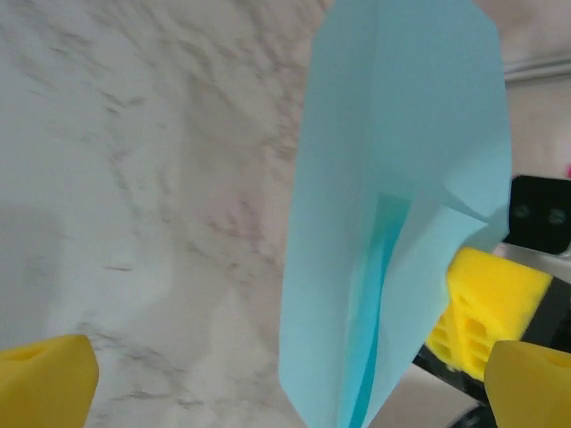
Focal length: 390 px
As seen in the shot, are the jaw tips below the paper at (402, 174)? yes
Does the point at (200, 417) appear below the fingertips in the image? yes
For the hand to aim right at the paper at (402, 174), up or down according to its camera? up
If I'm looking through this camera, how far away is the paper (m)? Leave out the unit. 0.134
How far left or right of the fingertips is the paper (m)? 0.038 to the right
